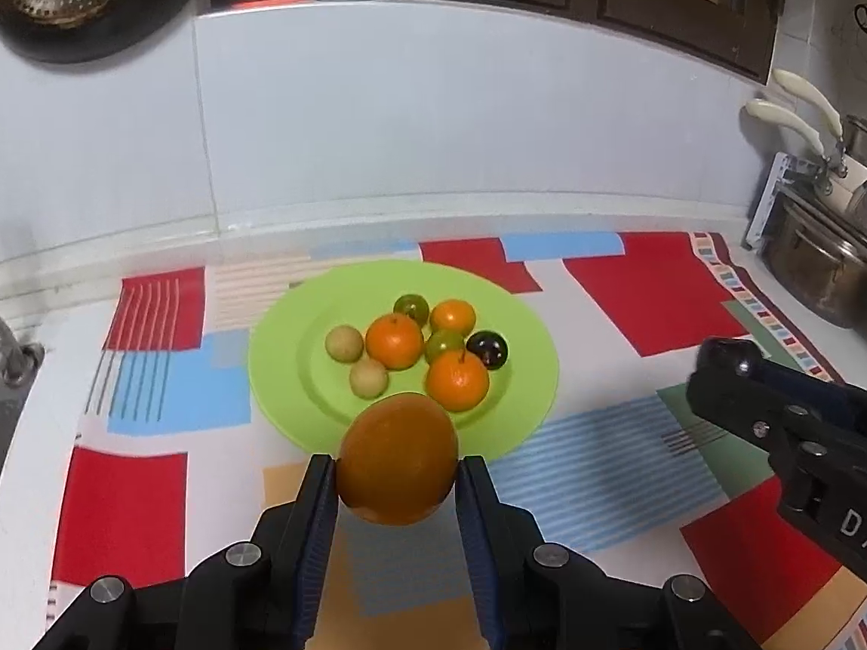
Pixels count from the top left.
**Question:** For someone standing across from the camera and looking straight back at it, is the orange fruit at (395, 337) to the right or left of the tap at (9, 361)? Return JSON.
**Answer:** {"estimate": "left"}

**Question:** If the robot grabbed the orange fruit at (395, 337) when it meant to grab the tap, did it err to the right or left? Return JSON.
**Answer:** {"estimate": "right"}

